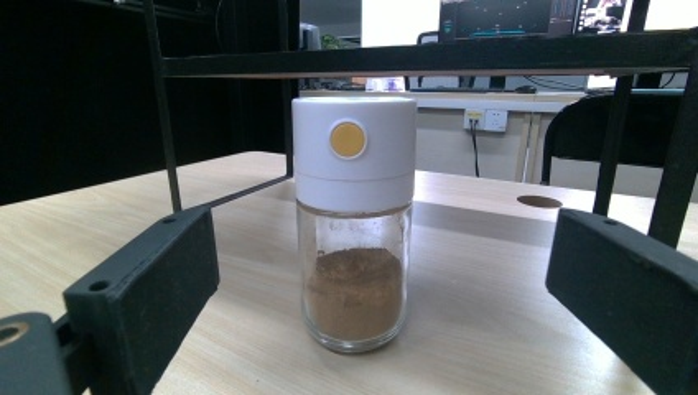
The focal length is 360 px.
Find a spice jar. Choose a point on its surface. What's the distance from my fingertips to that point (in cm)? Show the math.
Where the fingertips would meet: pixel (377, 217), depth ≈ 11.2 cm
Spice jar: pixel (354, 132), depth ≈ 15.0 cm
Ahead = object depth − fingertip depth = 15.0 − 11.2 = 3.8 cm
Right of the fingertips ≈ -0.6 cm
Down from the fingertips ≈ -3.3 cm
Total distance = √(ahead² + right² + down²) = √(3.8² + (-0.6)² + (-3.3)²) = 5.1 cm
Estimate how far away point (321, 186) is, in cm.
16.3
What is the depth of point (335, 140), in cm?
15.3
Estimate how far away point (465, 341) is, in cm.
20.9
